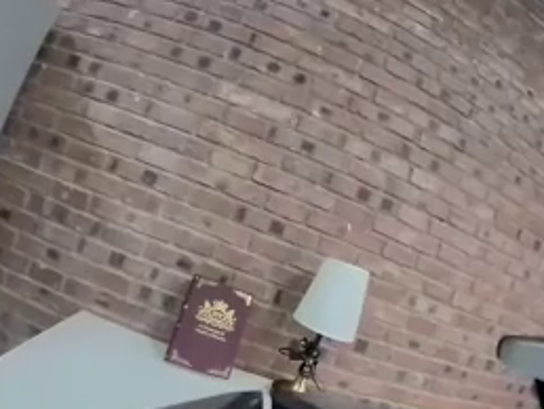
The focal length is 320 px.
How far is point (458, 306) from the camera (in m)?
0.92
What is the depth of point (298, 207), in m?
0.85
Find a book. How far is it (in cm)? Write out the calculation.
Location: (211, 317)
Edges: (179, 317), (241, 338)
Apparent span = sqrt((241 - 179)^2 + (338 - 317)^2) = 65 px
Real span ≈ 15.9 cm
Depth = focal length * real span / apparent span = 320 * 15.9 / 65 = 78.3 cm
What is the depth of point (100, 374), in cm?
56.0
